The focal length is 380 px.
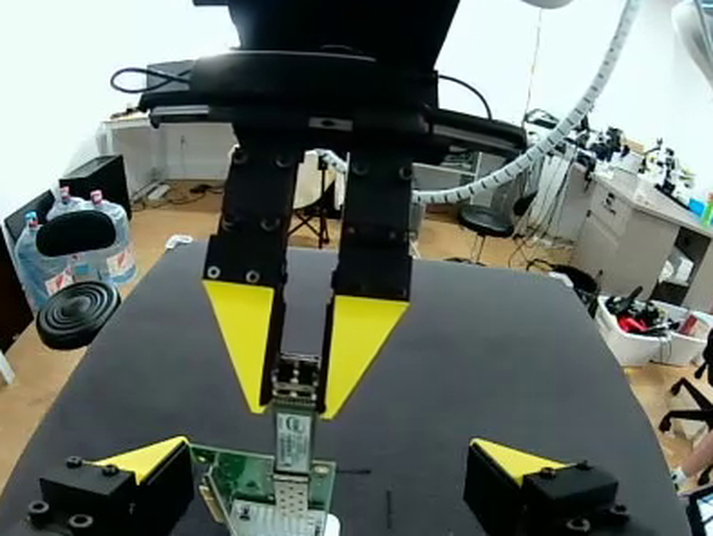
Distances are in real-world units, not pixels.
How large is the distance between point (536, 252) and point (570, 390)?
2400 millimetres

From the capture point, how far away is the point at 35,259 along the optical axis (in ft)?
4.342

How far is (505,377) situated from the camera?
0.402 m

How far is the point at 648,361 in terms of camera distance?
1518 millimetres

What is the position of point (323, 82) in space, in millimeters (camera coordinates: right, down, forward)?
(-10, -59, 111)

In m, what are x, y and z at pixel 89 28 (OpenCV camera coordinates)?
(-1.727, -1.698, 1.713)

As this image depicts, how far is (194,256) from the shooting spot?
1.821 ft

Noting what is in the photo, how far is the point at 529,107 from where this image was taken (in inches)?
101.39

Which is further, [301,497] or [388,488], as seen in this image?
[388,488]

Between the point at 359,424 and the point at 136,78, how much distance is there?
10.436 feet

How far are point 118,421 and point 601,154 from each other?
221.9cm

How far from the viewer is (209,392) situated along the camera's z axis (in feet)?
1.122

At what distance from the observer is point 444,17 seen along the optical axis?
0.317 ft

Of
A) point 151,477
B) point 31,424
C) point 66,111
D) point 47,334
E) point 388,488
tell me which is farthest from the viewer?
point 66,111

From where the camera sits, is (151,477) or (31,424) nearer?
(151,477)

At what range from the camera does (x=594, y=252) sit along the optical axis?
1.727m

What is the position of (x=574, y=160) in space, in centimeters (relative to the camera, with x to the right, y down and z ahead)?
(125.6, -64.2, 187.7)

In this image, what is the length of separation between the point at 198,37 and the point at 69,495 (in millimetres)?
3302

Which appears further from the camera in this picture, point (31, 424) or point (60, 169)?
point (60, 169)

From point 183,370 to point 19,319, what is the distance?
5.582 feet

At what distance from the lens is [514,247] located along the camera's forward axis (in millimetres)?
2581

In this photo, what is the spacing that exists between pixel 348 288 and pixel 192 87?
8.5 centimetres

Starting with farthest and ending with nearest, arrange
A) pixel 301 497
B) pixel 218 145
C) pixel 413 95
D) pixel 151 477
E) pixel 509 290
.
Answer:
pixel 218 145 > pixel 509 290 > pixel 301 497 > pixel 413 95 > pixel 151 477
